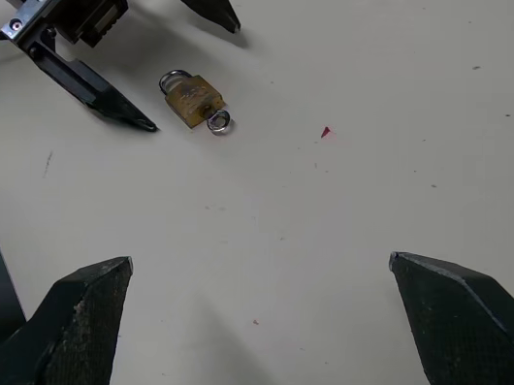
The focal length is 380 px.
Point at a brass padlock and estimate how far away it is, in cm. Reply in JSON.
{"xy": [192, 97], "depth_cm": 20.1}
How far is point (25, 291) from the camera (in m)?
0.178
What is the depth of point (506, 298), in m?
0.069
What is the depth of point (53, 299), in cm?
7.1
